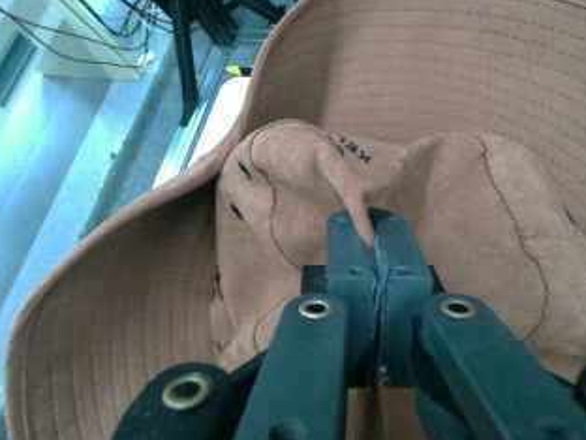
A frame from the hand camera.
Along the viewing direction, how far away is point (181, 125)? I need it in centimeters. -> 136.3 centimeters.
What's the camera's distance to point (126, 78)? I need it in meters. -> Looks like 1.545 meters.
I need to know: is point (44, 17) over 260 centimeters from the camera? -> no
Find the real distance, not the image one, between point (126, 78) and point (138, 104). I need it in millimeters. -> 129 millimeters
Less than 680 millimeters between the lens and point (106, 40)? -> no
